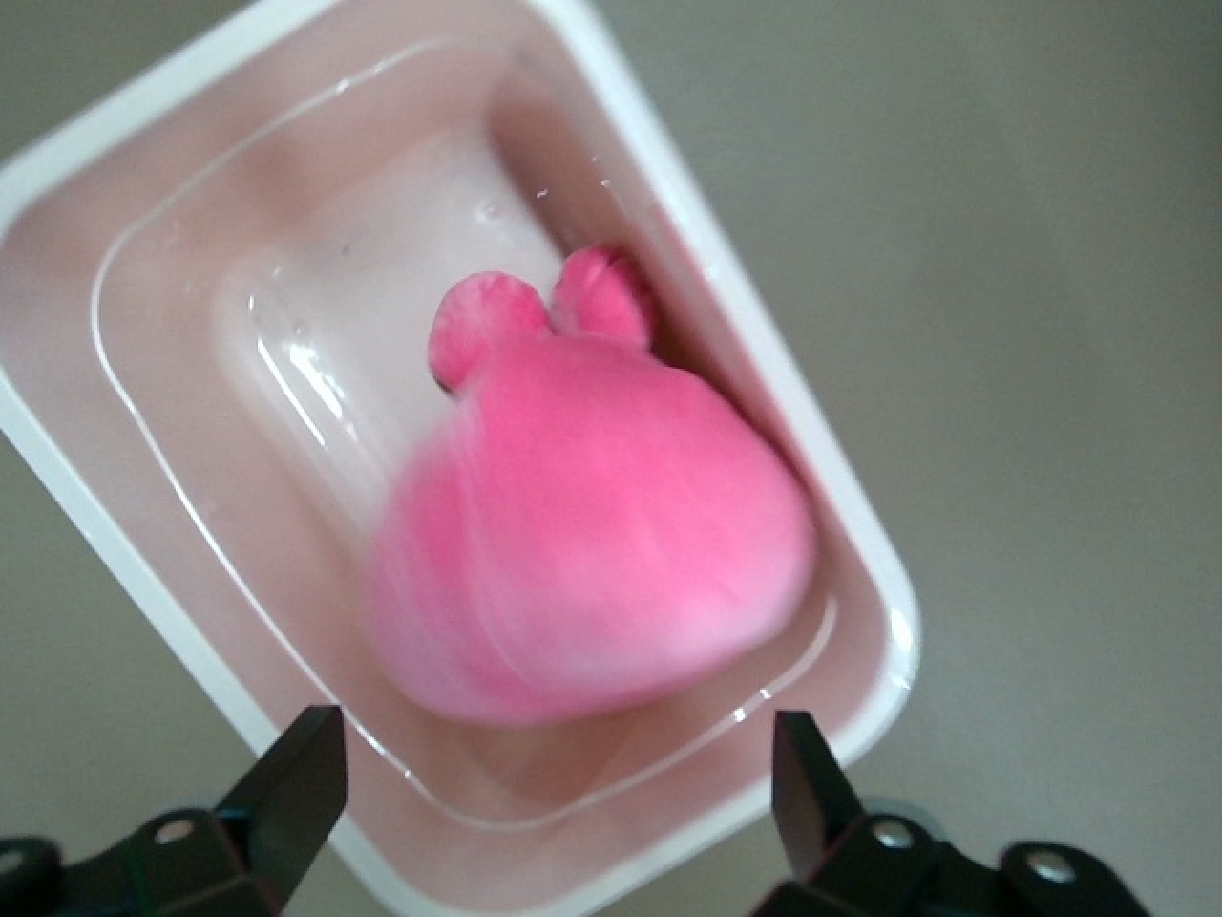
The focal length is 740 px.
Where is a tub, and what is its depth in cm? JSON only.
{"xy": [115, 251], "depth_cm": 30.3}
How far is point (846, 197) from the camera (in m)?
0.387
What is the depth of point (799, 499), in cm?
28.8
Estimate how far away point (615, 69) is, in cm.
25.1
